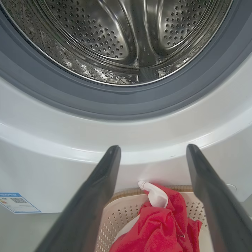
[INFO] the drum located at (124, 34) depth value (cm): 48
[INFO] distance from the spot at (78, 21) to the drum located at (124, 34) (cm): 13
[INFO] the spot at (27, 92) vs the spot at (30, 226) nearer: spot at (27, 92)
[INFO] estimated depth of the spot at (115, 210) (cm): 35
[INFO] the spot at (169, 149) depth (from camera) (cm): 28
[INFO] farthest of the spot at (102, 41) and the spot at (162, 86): spot at (102, 41)
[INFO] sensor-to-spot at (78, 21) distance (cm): 48
